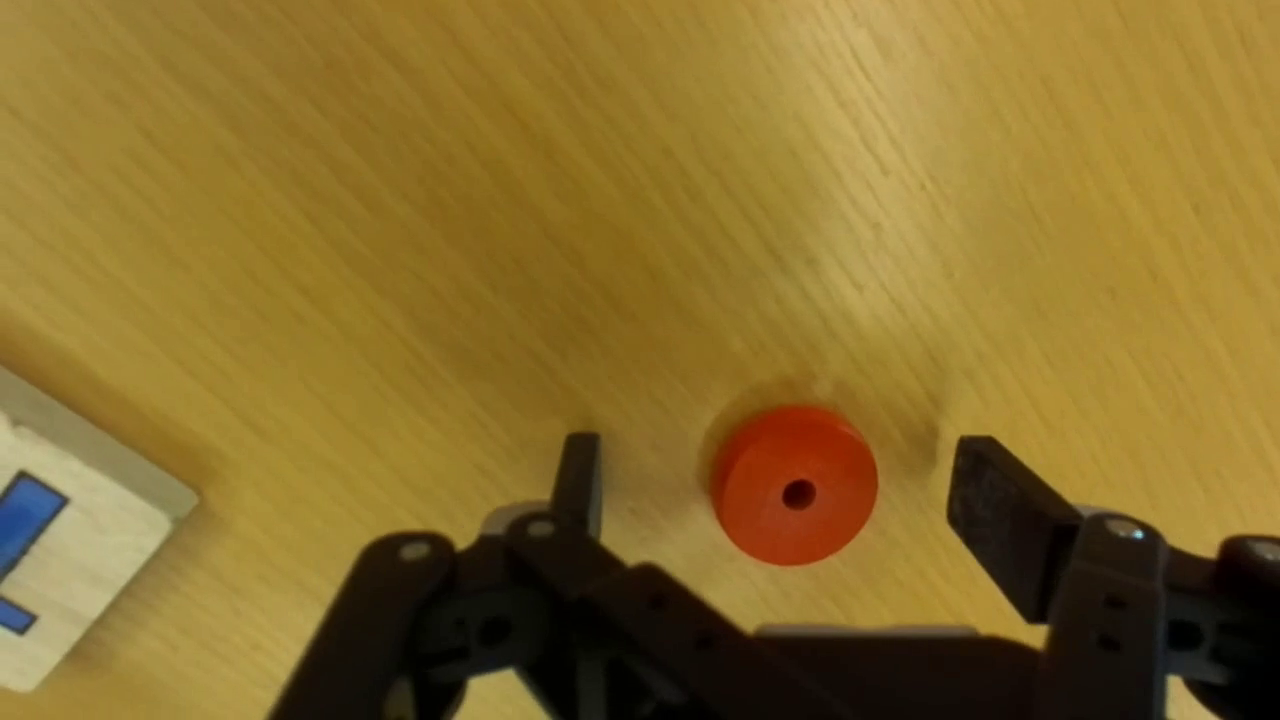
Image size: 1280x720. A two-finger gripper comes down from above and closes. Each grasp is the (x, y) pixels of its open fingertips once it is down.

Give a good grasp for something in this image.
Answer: [[682, 548], [900, 408]]

